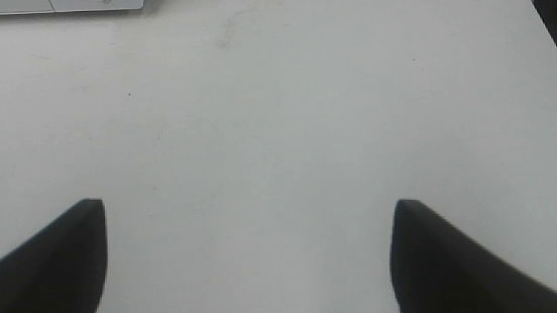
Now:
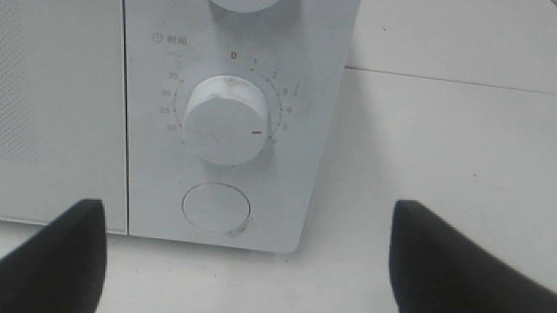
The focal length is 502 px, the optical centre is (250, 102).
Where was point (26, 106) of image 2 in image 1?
out of view
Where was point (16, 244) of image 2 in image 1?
[2, 27]
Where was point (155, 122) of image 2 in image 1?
out of view
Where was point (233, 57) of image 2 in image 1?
out of view
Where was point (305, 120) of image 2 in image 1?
out of view
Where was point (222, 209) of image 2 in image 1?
out of view
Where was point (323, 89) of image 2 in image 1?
out of view
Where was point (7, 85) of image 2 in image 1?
out of view
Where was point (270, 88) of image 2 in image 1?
out of view
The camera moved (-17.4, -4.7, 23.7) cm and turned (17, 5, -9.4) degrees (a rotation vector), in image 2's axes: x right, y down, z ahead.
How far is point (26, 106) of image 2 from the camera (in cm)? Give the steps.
In image 1: out of view, so can't triangulate
Depth: about 23.4 cm
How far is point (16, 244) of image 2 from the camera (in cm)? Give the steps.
In image 1: (2, 27)
Lens distortion: small
Corrected for the turn = (2, 27) rotated by (-17, -5, 9.4) degrees = (-48, 132)
Parallax in y = 132 - 244 = -112 px
Pixels from centre = 132 - 102 = 30 px
Depth = (focal length * move down - pixels from centre * move ahead) / parallax = (502 * (-4.7) - 30 * 23.7) / (-112) = (-2359.4 - 711) / (-112) = -3070.4 / (-112) = 27.4 cm
